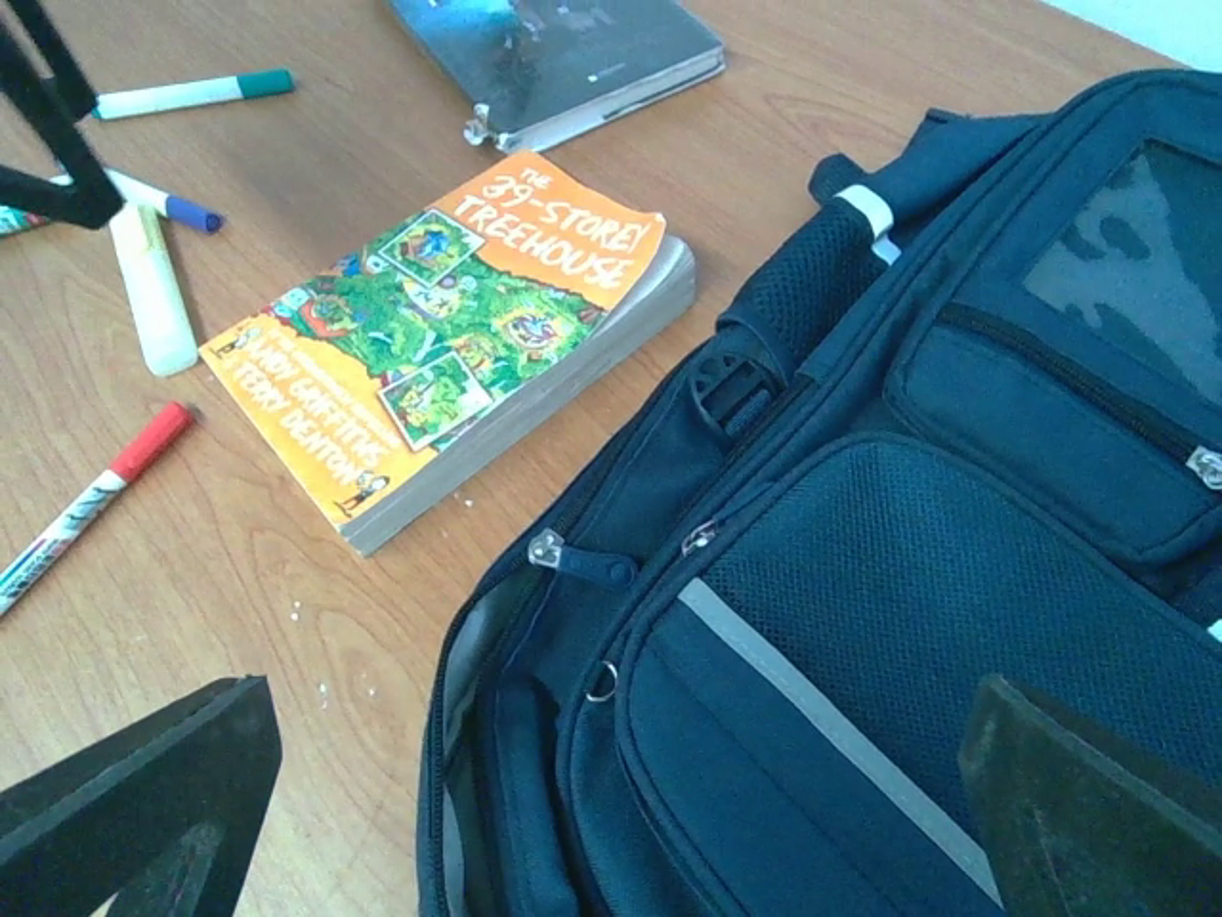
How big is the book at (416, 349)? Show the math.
True size ≈ 19.6 cm
Endpoints: (279, 455), (610, 200)
Apparent size = sqrt((610 - 279)^2 + (455 - 200)^2) = 418 px
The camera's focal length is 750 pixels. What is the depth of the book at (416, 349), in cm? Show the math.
Distance = focal length * true size / apparent size = 750 * 19.6 / 418 = 35.2 cm
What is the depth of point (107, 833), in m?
0.064
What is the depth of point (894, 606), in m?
0.236
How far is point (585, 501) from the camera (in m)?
0.273
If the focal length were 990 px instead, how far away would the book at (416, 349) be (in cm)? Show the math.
Distance = focal length * true size / apparent size = 990 * 19.6 / 418 = 46.4 cm
